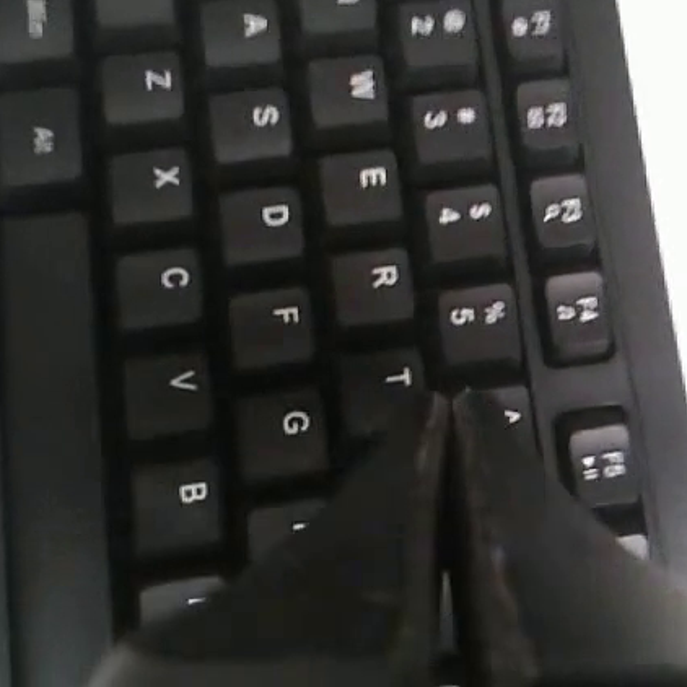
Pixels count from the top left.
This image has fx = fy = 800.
vertical error from the gripper axis to the keyboard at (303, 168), wrist view: 0.038 metres up
the keyboard depth: 0.153 metres
the keyboard lateral side vs the fingertips: left
